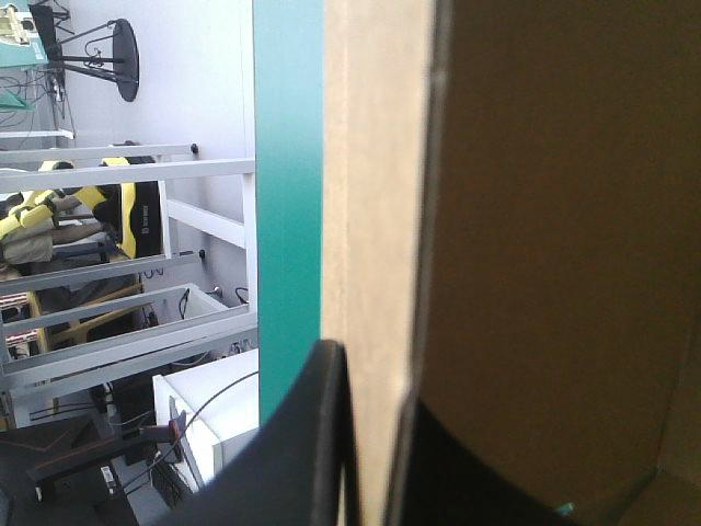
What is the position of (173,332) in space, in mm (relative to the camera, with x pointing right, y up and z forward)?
(-668, -374, 2102)

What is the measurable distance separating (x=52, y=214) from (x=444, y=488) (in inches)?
151.14

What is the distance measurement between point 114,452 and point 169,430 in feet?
0.536

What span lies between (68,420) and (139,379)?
1.586 ft

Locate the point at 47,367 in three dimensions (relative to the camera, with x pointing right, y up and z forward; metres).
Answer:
(-1.006, -0.445, 1.844)

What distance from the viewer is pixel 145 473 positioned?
1.812 m

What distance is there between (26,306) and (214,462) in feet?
7.545

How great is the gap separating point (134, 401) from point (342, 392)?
2.453 meters

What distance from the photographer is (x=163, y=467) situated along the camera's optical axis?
1.785 meters

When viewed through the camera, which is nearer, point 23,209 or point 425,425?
point 425,425

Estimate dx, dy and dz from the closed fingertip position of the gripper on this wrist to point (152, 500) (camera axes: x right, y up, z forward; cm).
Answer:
(-63.1, -83.0, 166.0)

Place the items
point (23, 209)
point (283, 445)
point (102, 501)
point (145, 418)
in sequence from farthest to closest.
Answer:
point (23, 209) > point (145, 418) > point (102, 501) > point (283, 445)

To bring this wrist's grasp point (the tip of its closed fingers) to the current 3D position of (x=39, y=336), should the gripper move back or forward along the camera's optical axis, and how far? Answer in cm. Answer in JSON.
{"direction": "forward", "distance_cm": 293.5}

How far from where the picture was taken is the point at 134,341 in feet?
6.683

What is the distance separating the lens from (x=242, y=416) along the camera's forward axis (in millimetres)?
1530

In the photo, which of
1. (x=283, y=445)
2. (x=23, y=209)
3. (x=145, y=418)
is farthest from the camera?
(x=23, y=209)

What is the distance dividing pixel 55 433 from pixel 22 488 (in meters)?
0.229

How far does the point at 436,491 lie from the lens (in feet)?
0.212

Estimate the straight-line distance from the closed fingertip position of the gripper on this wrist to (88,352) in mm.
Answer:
2075

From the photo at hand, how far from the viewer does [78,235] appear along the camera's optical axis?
11.896ft

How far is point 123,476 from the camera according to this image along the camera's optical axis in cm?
178.7

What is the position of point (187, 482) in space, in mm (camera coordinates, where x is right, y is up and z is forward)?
(-474, -738, 1633)

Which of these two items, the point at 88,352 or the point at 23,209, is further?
the point at 23,209

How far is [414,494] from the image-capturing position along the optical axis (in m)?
0.064

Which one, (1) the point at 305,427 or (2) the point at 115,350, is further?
(2) the point at 115,350

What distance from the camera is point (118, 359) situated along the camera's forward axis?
2.001 metres
